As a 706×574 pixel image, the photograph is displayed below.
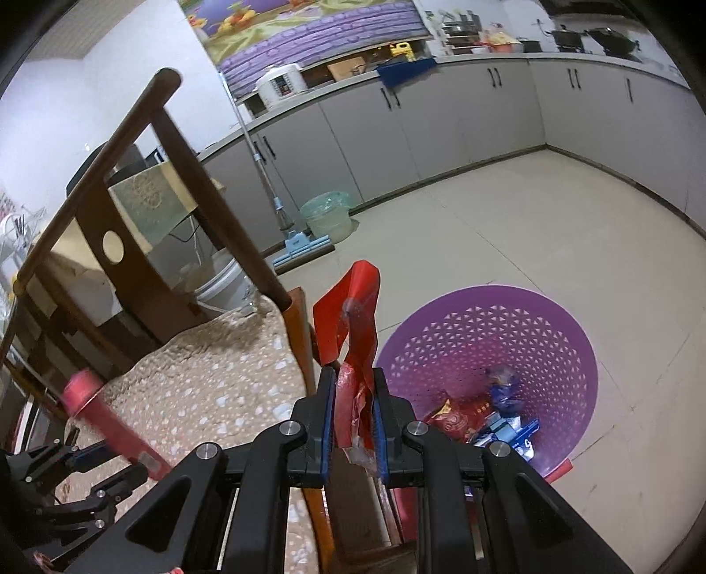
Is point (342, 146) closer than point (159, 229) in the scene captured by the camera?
No

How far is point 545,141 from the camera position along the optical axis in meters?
1.323

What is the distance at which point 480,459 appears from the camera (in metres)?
0.064

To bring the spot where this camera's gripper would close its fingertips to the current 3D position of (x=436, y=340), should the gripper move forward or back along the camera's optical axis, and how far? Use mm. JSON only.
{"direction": "forward", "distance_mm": 179}

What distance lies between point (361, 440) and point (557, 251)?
1.030m

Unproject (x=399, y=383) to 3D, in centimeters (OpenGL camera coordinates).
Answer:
(5.8, -8.7, -29.0)

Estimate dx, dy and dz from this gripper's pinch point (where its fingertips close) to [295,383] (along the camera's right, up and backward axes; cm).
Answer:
(-5.2, -4.0, -12.6)

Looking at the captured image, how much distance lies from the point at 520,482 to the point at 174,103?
2327 millimetres

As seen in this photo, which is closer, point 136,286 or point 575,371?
point 575,371

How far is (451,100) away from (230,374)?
1697 mm

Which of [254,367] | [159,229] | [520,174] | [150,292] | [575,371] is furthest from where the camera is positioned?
[520,174]

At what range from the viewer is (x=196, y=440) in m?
0.248

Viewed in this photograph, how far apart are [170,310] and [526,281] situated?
0.936 meters

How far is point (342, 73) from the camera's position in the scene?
1357mm

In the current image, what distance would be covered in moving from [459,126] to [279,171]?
43.02 inches

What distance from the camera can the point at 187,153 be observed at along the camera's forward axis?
227 mm

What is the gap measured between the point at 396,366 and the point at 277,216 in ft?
4.532

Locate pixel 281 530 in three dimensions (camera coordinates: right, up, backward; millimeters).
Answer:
(-15, -50, -44)

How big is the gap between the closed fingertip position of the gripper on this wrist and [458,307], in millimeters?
202

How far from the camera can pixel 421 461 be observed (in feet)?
0.216

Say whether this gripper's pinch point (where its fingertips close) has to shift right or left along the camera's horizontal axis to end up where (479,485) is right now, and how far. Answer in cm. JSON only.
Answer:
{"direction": "right", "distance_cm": 3.7}

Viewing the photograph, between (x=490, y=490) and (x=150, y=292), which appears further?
(x=150, y=292)

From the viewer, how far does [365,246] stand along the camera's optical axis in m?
1.250

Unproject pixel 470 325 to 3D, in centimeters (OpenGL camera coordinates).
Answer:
(14.6, -2.4, -30.0)

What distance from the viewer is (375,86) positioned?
1.080 metres

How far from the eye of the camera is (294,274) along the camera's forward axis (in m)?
1.321

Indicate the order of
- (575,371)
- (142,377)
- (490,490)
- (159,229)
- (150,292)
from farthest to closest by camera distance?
(159,229) > (142,377) > (150,292) > (575,371) > (490,490)
